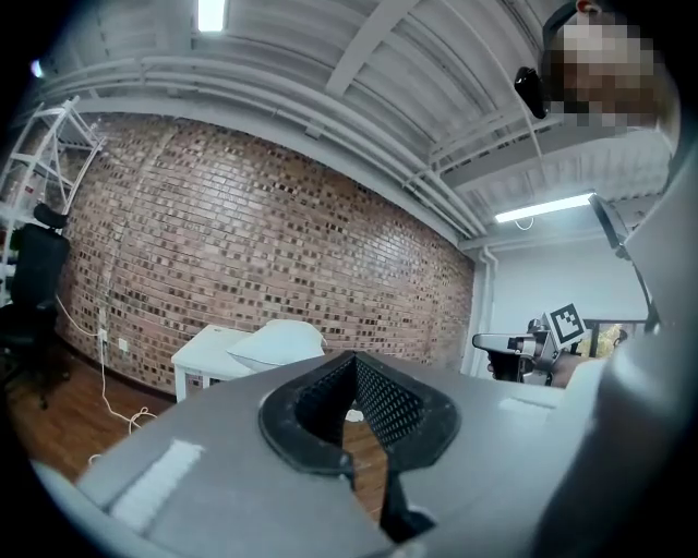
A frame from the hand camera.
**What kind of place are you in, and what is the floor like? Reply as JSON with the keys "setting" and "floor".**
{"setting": "indoor room", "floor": "brown, wood-look"}

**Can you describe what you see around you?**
I'm looking through a wide-angle lens into a room with a long brick wall and a pale ceiling with exposed beams and pipes. There's a white table against the wall, a black office chair on the left, and a person at the right whose face is pixelated. A device with a black-and-white square marker is also on the right, and black gripper fingers are close to you at the bottom.

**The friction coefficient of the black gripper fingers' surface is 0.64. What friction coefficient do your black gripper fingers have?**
The friction coefficient of my black gripper fingers is 0.64.

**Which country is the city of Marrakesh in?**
Morocco

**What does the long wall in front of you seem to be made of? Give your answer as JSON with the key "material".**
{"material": "brick"}

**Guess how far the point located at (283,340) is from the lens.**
roughly 0.69 meters

